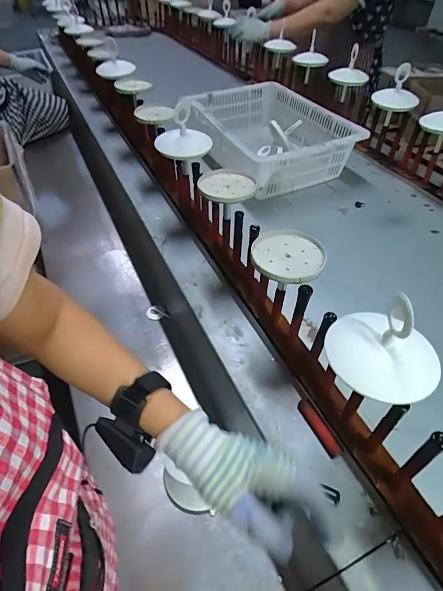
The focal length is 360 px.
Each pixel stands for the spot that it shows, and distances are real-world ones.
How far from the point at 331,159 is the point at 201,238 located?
436 millimetres

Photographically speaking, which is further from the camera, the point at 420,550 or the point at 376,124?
the point at 376,124

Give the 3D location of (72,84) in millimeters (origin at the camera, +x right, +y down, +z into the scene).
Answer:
(-615, -870, 1502)

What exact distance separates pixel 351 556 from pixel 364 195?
2.615 feet

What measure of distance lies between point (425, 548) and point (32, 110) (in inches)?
69.02

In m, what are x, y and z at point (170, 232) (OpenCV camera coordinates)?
(-0.122, -0.152, 0.875)

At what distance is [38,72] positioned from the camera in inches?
59.72

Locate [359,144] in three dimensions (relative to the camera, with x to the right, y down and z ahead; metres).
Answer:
(0.422, -0.461, 1.113)

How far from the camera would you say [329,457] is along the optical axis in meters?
0.521

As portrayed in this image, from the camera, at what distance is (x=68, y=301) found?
0.379 m

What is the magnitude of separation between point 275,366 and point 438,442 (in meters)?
0.275

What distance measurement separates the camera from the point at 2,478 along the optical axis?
0.236 metres

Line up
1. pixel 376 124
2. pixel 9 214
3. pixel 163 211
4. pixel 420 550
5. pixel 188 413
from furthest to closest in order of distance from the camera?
pixel 376 124, pixel 163 211, pixel 420 550, pixel 188 413, pixel 9 214

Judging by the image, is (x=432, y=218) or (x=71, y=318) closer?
(x=71, y=318)

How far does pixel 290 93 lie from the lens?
3.700 feet

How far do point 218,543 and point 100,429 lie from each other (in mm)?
359

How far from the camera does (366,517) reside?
1.534 ft

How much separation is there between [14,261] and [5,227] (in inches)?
1.12

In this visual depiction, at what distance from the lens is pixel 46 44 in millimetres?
1900

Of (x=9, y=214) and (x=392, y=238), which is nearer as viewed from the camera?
(x=9, y=214)

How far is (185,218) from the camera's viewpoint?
2.941 ft

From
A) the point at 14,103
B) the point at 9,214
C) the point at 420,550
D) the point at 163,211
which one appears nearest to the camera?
the point at 9,214

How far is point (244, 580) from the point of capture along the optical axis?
570mm
